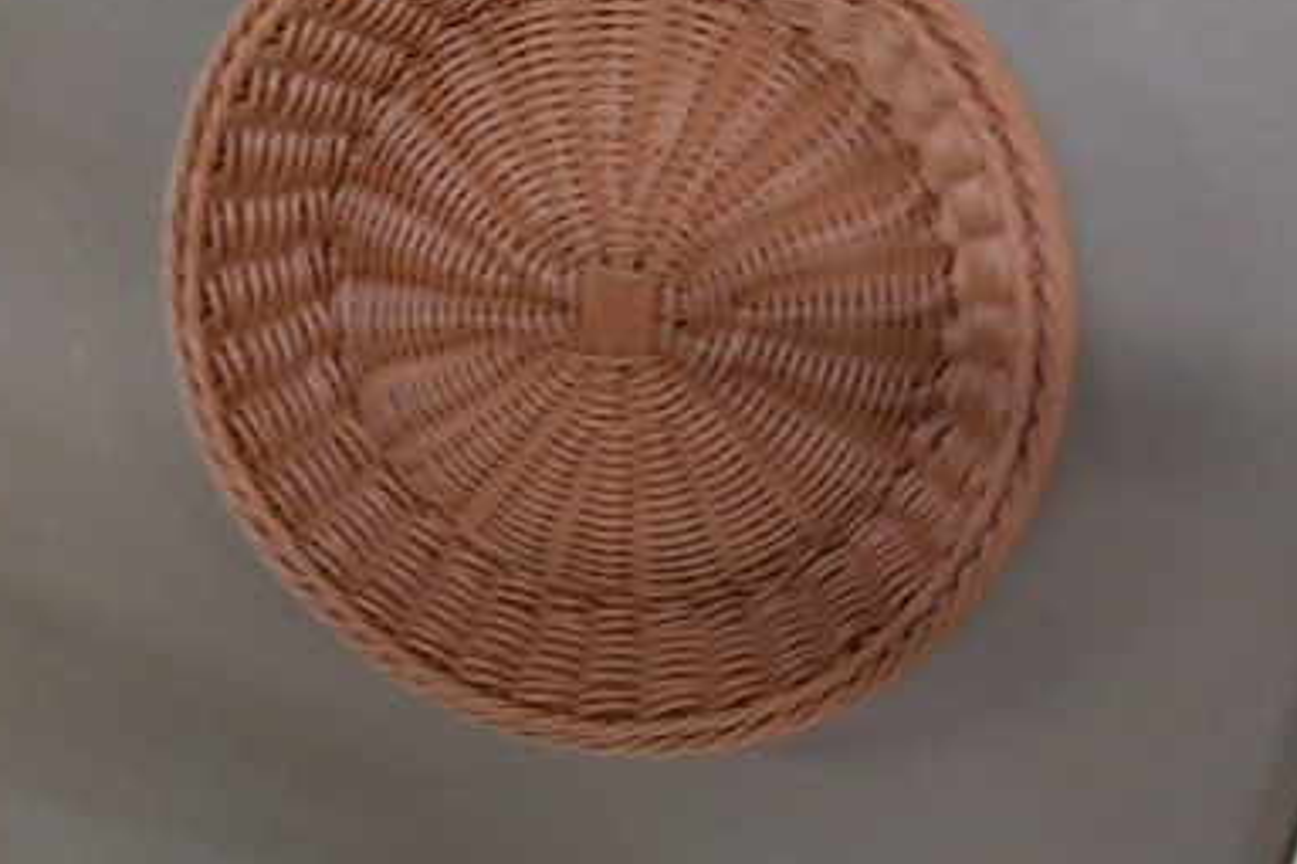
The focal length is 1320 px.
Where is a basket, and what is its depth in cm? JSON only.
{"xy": [621, 259], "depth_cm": 44.6}
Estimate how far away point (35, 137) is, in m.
0.48
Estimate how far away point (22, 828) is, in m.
0.57
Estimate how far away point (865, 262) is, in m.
0.43
